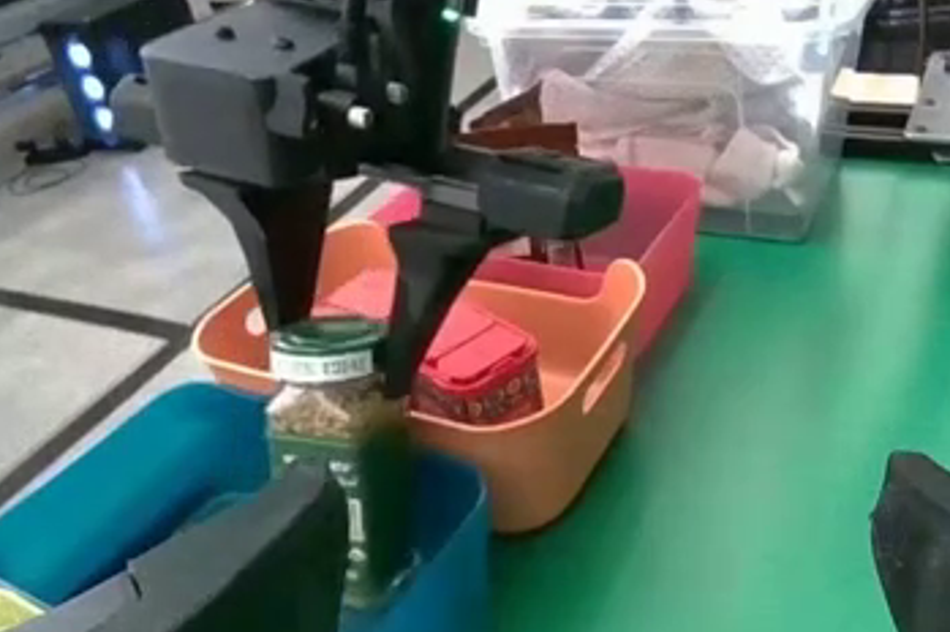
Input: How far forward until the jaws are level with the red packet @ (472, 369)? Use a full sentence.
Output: To be level with the red packet @ (472, 369), the gripper must still advance 0.272 meters.
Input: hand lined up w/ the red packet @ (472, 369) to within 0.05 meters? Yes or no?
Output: No
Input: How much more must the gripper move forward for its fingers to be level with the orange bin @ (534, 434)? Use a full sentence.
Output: Looking down the gripper's axis, the fingertips are behind the orange bin @ (534, 434) by 0.243 meters.
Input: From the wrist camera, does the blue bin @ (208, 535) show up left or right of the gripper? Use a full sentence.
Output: To grasp the blue bin @ (208, 535), the jaws have to slide left.
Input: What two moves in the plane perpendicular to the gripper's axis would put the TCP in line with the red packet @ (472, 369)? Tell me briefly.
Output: Move the gripper 0.036 meters left and 0.088 meters down.
